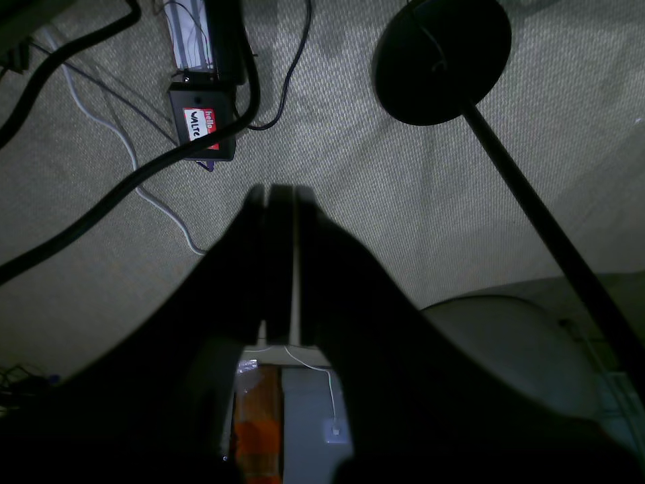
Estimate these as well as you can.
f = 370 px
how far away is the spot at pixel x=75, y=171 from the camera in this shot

approx. 494 mm

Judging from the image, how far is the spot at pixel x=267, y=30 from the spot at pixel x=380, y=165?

approx. 235 mm

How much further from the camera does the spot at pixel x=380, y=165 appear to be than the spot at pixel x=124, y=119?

approx. 89 mm

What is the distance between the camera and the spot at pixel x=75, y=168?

approx. 491 mm

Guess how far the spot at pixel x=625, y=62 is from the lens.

approx. 456 mm

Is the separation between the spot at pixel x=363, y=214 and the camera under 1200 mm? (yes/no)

yes

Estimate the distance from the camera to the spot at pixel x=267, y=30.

approx. 392 mm

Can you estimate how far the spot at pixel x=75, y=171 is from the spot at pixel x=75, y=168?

approx. 5 mm

